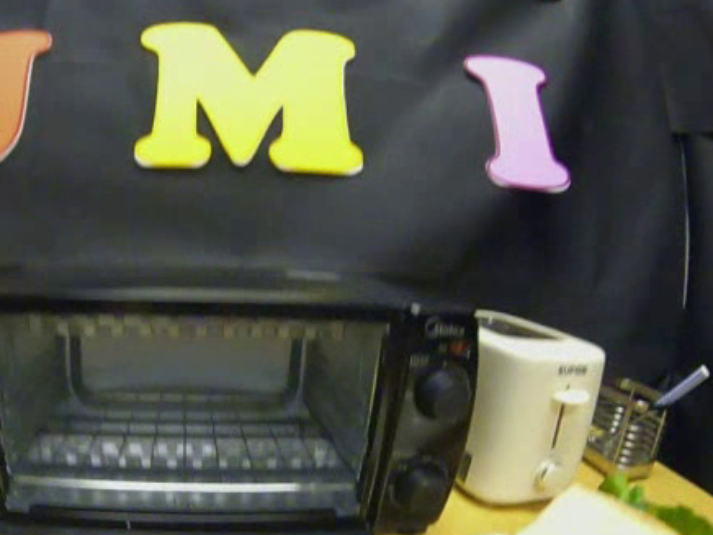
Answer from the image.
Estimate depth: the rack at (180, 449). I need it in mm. About 368 mm.
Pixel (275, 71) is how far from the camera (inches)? Its depth is about 30.0 in.
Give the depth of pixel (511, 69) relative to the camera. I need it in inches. Looks like 34.8 in.
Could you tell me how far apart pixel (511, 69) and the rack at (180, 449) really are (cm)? About 89.4 cm.
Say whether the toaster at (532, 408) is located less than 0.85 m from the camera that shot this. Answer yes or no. Yes.
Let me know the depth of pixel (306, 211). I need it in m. About 0.763 m.
